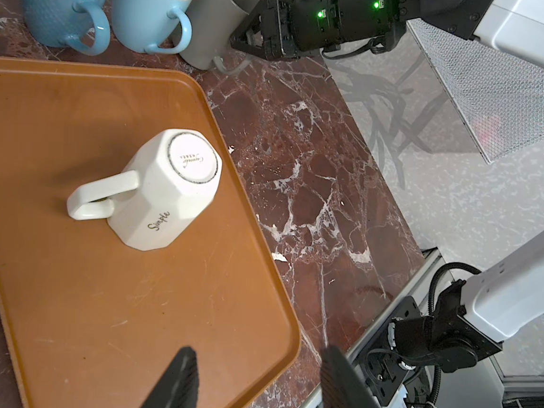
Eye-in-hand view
(1) To remove the white mug at pixel (160,189) from the shot by discarding one half, left or right, which half goes?
Solution: left
(2) Coming at the white mug at pixel (160,189) from the side nearest the gripper: is that from the left or right in the image?
Solution: right
(3) If the camera wanted to lean toward the orange tray at pixel (101,317), which way would it lean, left or right?
Solution: left
(4) If this photo were flipped horizontally, would the grey mug at pixel (220,16) appear on the left or right side of the gripper?
Solution: right
